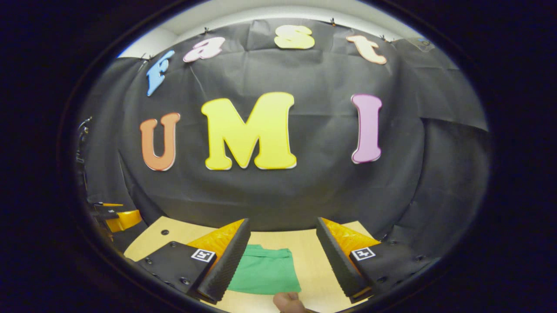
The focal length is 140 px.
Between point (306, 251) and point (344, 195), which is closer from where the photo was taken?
point (306, 251)

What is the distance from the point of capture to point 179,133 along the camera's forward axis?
1.570 ft

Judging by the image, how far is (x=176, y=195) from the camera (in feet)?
1.61

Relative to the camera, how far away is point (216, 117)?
1.568 ft

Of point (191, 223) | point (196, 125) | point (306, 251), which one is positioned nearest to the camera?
point (306, 251)

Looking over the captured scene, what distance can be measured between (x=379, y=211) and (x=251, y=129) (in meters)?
0.76

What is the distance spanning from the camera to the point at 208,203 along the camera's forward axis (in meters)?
0.52

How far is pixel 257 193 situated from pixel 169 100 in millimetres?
651

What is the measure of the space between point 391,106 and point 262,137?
60.1 cm

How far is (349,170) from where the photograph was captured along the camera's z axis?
50.2 cm

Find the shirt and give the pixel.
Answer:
[265, 274]

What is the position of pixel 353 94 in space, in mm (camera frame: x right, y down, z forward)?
(300, -306, 451)

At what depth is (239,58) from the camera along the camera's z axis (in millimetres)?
448

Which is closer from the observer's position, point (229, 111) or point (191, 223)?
point (229, 111)

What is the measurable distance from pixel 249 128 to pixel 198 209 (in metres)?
0.47

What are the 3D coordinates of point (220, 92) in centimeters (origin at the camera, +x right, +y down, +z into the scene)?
(-24.0, -31.3, 46.8)

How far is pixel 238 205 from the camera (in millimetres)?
522

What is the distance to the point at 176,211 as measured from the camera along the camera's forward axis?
502 millimetres
